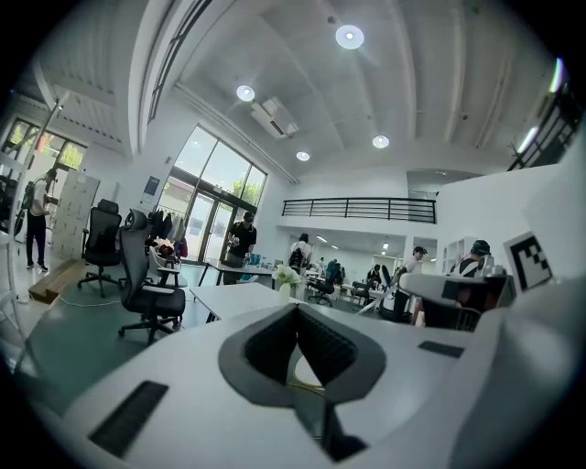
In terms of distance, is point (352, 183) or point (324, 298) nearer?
point (324, 298)

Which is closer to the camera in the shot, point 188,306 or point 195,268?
point 188,306

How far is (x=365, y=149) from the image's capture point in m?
4.66

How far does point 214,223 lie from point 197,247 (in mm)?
1021

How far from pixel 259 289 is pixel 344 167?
234.29 inches

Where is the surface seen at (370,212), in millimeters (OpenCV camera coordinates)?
(2682, -792, 4400)

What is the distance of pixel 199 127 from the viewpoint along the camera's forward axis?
3.38 meters

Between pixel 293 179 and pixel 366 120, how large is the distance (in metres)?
3.97

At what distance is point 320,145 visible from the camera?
16.681 feet

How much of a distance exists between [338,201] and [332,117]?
9.988 ft

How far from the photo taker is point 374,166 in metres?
4.62

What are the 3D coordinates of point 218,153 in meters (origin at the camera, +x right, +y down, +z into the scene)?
(-2.659, -2.943, 4.159)

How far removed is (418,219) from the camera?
353.6 cm

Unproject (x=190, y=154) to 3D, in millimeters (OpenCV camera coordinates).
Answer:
(-3220, -2576, 3408)

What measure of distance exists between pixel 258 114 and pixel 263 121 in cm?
30.7

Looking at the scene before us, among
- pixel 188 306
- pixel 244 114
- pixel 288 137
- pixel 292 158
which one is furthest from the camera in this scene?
pixel 292 158

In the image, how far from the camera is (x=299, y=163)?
633.9 cm

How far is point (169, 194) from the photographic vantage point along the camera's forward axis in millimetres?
3143

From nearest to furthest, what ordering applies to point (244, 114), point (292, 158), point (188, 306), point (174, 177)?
point (188, 306)
point (174, 177)
point (244, 114)
point (292, 158)

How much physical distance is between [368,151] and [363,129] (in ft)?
3.56

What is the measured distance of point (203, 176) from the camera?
3.90m

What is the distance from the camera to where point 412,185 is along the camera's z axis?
3989 millimetres
